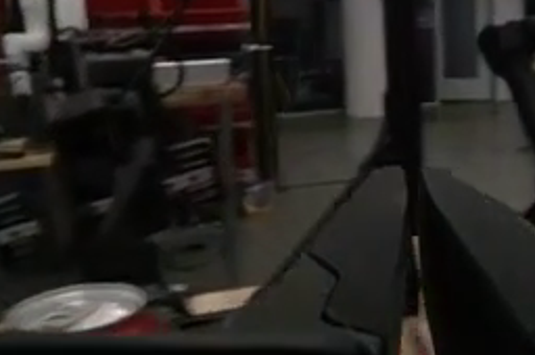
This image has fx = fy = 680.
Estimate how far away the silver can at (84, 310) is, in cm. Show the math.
True size: about 5.6 cm
Edge pixels: (9, 310), (149, 310)
Apparent size = 149 - 9 = 140 px
Depth = focal length * true size / apparent size = 680 * 5.6 / 140 = 27.2 cm
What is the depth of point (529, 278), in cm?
6.8
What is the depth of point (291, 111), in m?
5.285
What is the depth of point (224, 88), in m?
2.818
